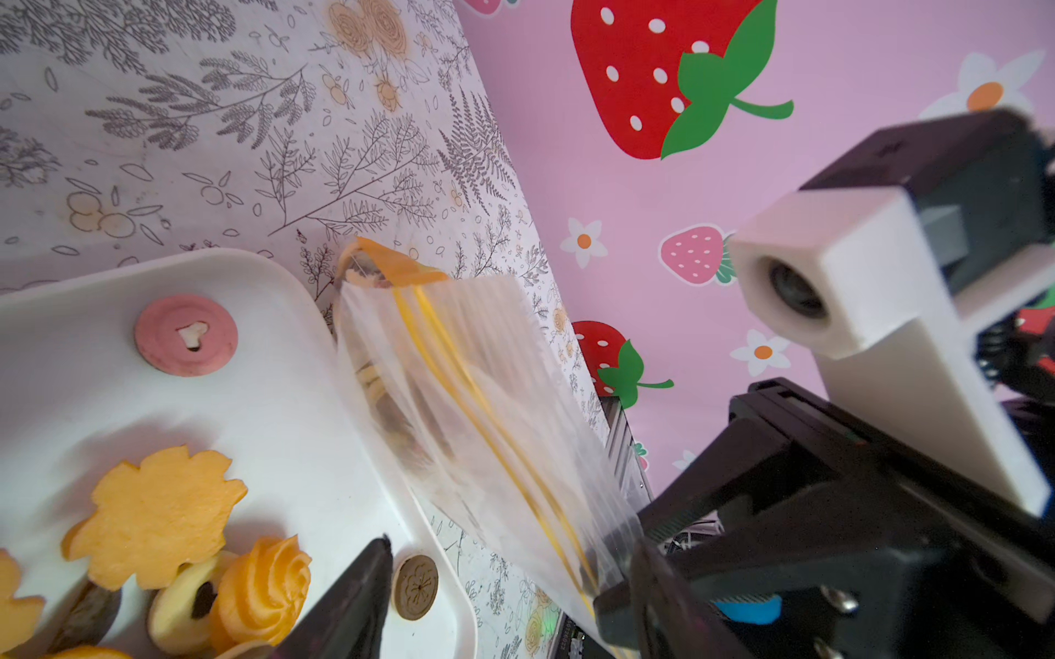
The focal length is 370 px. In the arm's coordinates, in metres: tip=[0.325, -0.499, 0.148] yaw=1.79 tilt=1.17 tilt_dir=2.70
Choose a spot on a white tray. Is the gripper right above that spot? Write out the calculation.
White tray: at (93, 410)
Spot straight below the gripper: (278, 524)
Offset right in the picture ≈ -0.066 m
Offset up in the picture ≈ 0.037 m
Picture right, in the arm's axes = (cos(yaw), sin(yaw)) = (cos(1.79), sin(1.79)) = (-0.217, 0.976)
Picture up, in the arm's axes = (-sin(yaw), cos(yaw)) = (-0.976, -0.217)
Move = offset right * picture right + offset up * picture up = -0.066 * (-0.217, 0.976) + 0.037 * (-0.976, -0.217) = (-0.022, -0.072) m
Goal = tip + move = (0.325, -0.499) + (-0.022, -0.072) = (0.303, -0.571) m
Length of the move = sqrt((-0.022)^2 + (-0.072)^2) = 0.075 m
Lined up (within 0.02 m)? 0.075 >= 0.02, so no
